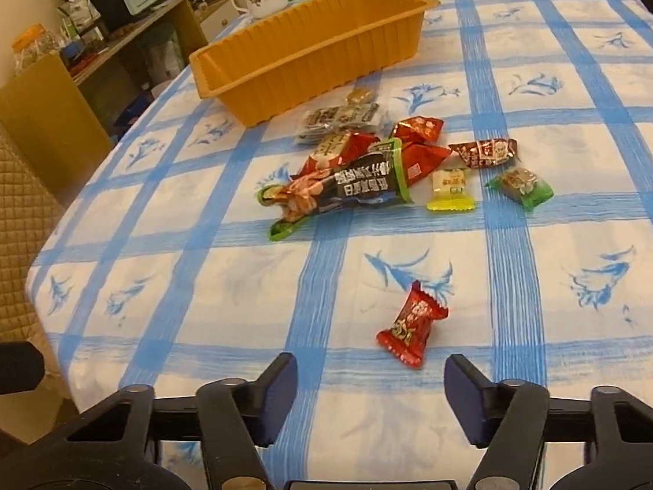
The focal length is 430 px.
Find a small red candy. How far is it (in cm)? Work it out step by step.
Pixel: (407, 338)
Edges: (395, 355), (434, 299)
Span in the image = sqrt((434 - 395)^2 + (355 - 299)^2) = 68 px
Real span ≈ 3.8 cm
Distance = focal length * real span / span in the image = 430 * 3.8 / 68 = 24.0 cm
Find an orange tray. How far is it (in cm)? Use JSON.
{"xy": [247, 80], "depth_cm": 37.4}
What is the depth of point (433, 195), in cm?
29.4
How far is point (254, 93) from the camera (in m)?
0.405
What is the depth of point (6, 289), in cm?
77.9
